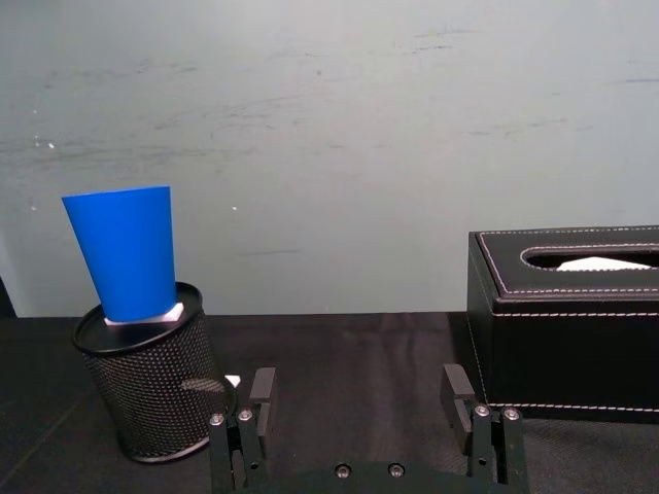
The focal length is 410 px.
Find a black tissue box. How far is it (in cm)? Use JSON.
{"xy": [565, 320], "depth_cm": 25.2}
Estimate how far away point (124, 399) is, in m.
0.255
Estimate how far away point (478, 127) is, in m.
0.627
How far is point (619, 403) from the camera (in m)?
0.273
